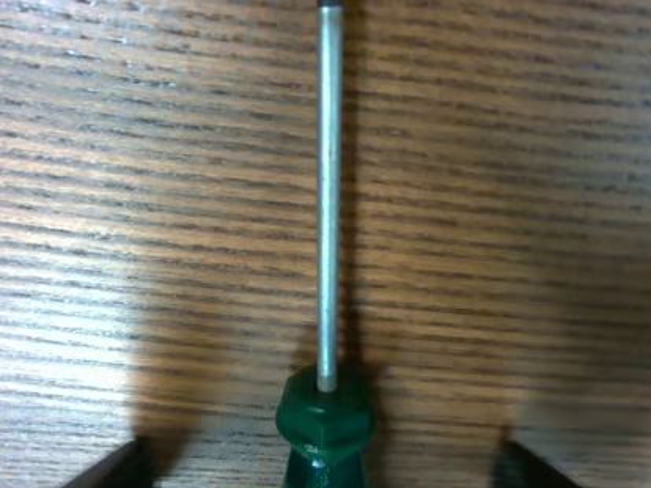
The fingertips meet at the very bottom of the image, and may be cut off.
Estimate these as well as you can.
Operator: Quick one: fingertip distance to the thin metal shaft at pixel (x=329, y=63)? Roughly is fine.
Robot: Around 7 cm
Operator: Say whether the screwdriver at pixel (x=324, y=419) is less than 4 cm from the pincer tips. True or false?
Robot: True
